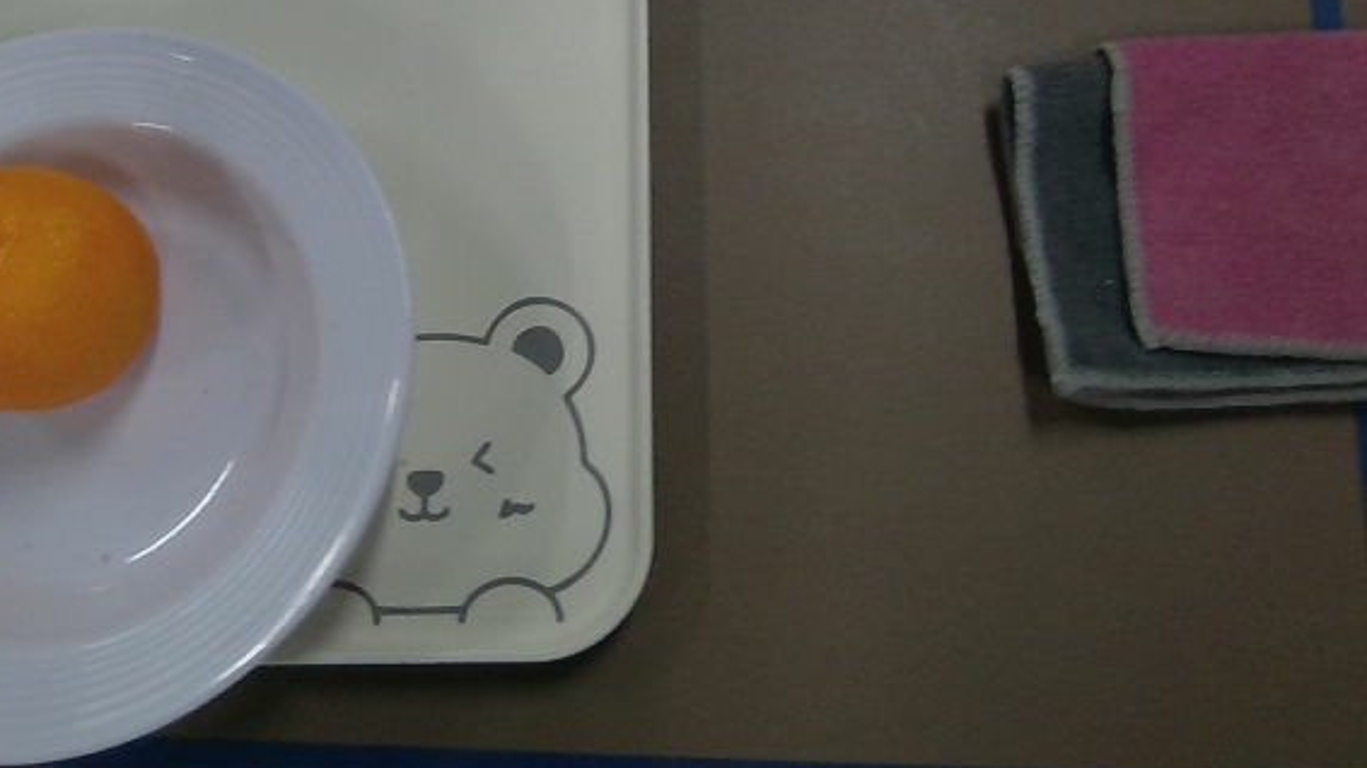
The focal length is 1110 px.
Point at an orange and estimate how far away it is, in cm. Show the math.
Location: (22, 278)
Edge pixels: (22, 165), (22, 409)
Size in the image = 409 - 165 = 244 px
Physical size ≈ 7.1 cm
Depth = focal length * physical size / size in the image = 1110 * 7.1 / 244 = 32.3 cm
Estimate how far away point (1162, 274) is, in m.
0.338
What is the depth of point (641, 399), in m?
0.347
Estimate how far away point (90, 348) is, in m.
0.322
